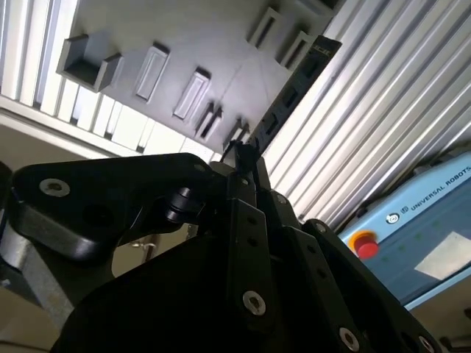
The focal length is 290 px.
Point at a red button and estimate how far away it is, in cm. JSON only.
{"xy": [365, 245], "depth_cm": 36.8}
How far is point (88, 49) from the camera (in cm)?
28.7
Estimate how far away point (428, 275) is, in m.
0.441
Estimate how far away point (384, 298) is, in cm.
8.6
